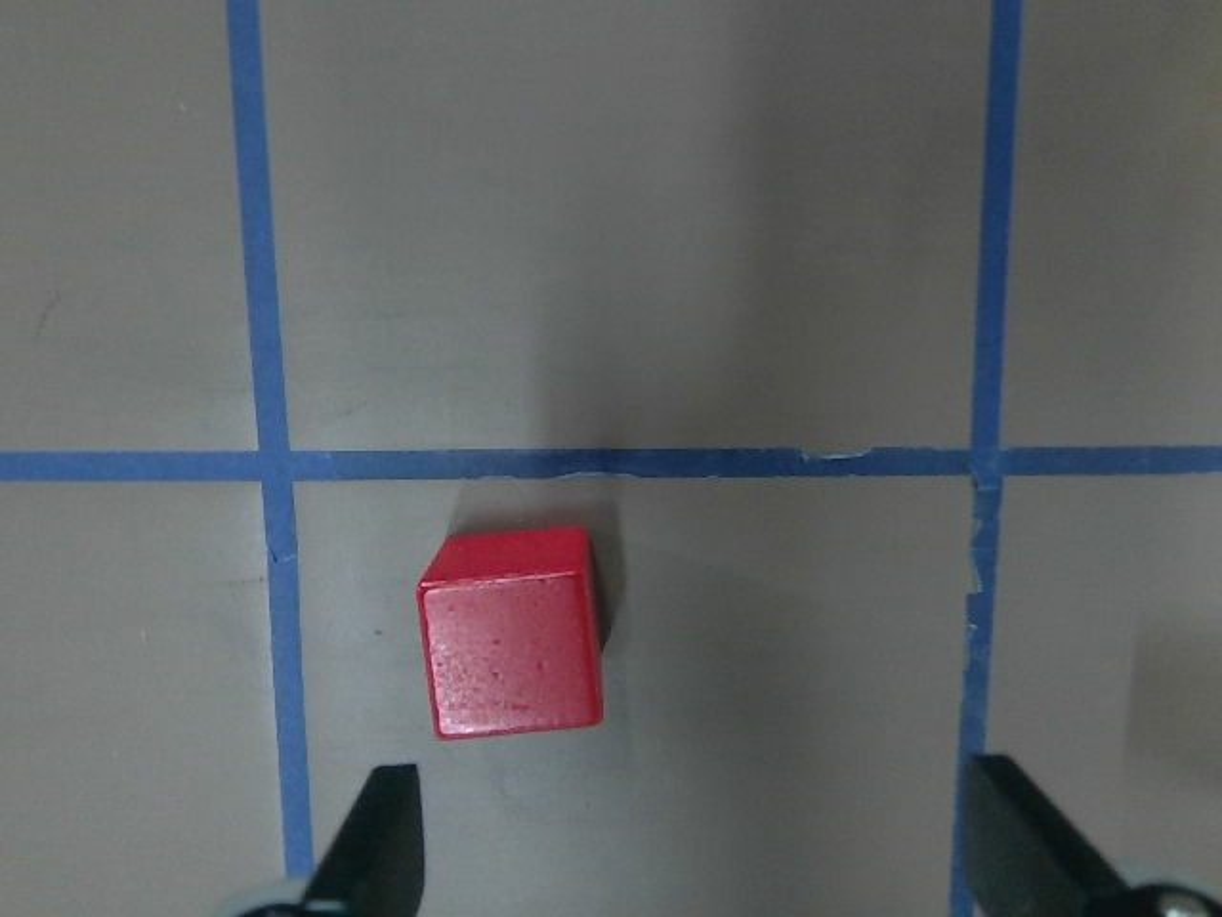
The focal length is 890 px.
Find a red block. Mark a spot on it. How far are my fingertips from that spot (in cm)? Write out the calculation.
Where the fingertips would meet: at (684, 779), depth ≈ 16.0 cm
Red block: at (506, 600), depth ≈ 24.9 cm
Forward = object depth − fingertip depth = 24.9 − 16.0 = 8.9 cm
Right of the fingertips ≈ -4.3 cm
Down from the fingertips ≈ -1.9 cm
Total distance = √(forward² + right² + down²) = √(8.9² + (-4.3)² + (-1.9)²) = 10.1 cm
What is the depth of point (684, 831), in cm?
31.6
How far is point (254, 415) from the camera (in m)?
0.287
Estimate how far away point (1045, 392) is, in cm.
29.4
